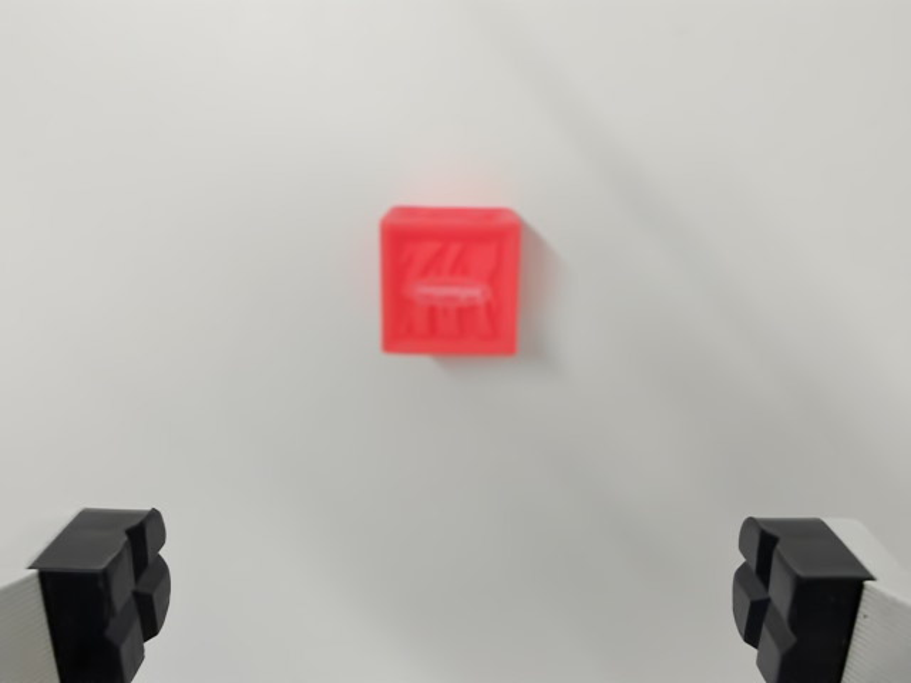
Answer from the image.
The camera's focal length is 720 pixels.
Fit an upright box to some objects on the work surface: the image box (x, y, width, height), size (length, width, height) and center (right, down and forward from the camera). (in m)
- red cube: [381, 206, 141, 148]; [0.054, 0.052, 0.049]; [-0.002, -0.028, 0.300] m

